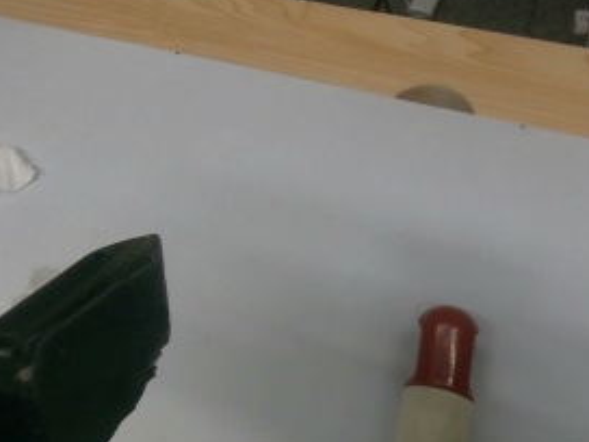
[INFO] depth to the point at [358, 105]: 10 in.
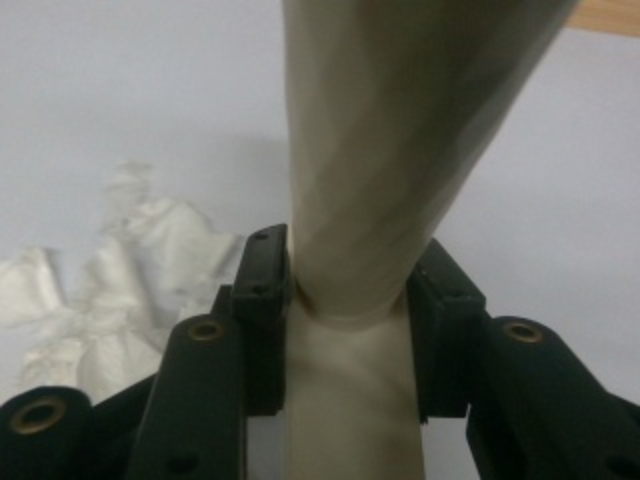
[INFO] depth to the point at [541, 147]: 9 in.
